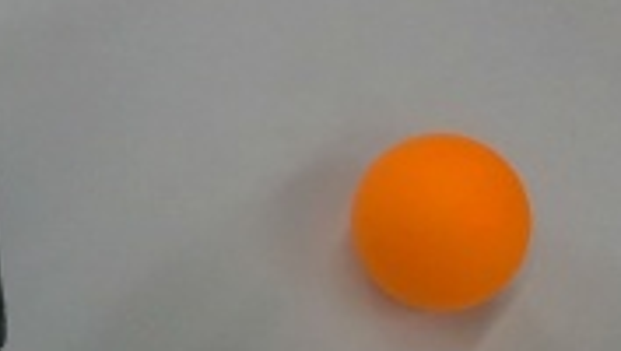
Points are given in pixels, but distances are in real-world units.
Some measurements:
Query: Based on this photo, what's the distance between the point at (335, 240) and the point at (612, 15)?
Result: Roughly 13.7cm.
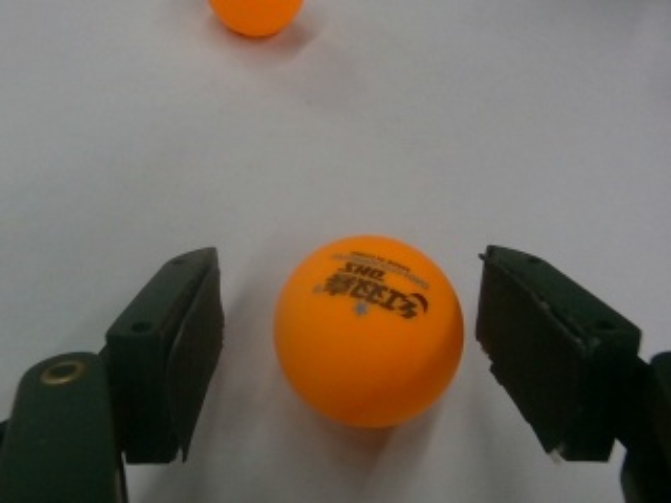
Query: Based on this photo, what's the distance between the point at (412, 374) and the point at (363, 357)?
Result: Roughly 0.9cm.
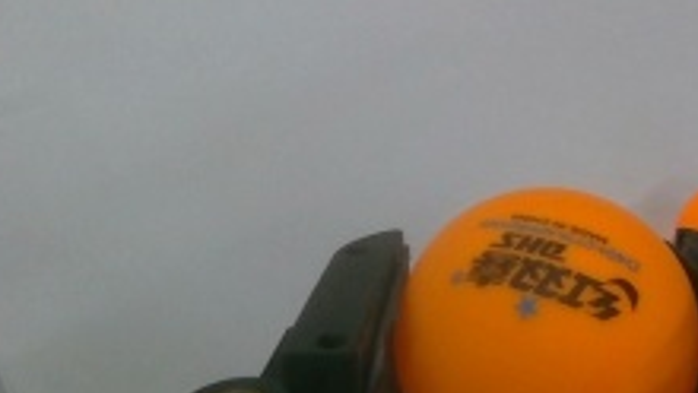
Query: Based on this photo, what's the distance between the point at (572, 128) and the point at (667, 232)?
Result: Roughly 5.7cm.
